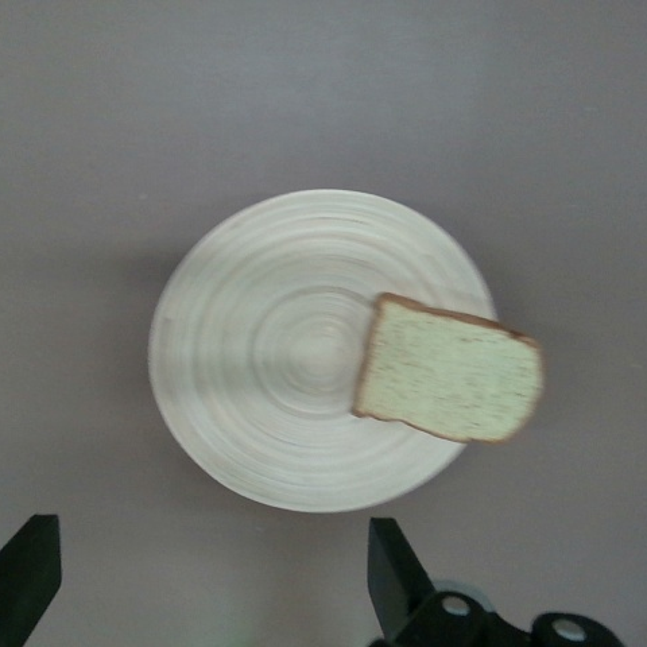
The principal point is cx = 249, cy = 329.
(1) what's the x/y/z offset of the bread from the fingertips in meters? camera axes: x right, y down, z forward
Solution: (0.179, -0.025, 0.272)
